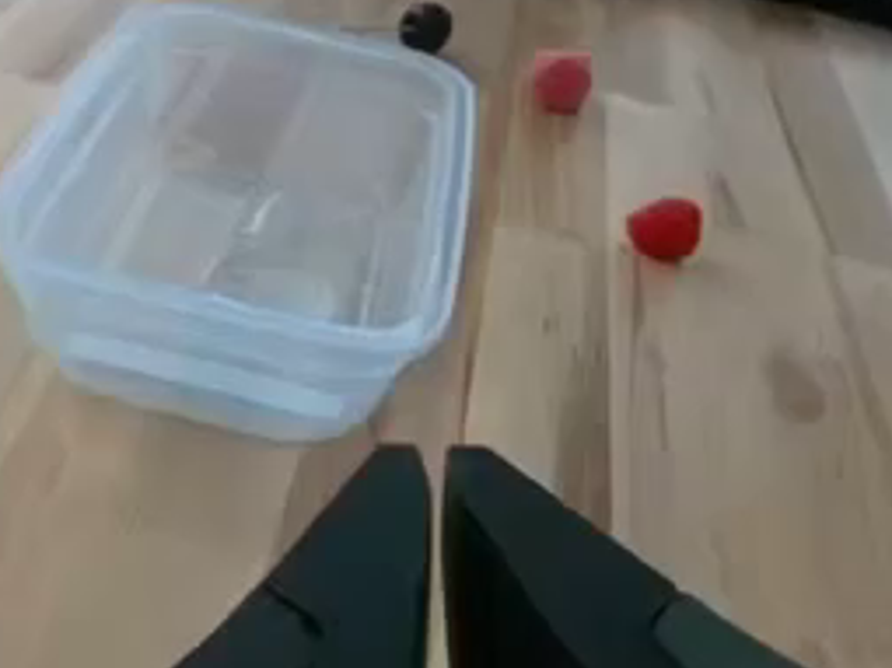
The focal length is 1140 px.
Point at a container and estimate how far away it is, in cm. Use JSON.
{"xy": [225, 204], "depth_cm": 40.4}
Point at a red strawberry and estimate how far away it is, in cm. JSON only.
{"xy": [669, 222], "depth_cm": 42.7}
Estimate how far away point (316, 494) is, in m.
0.30
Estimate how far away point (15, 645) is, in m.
0.25
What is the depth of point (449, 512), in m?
0.09
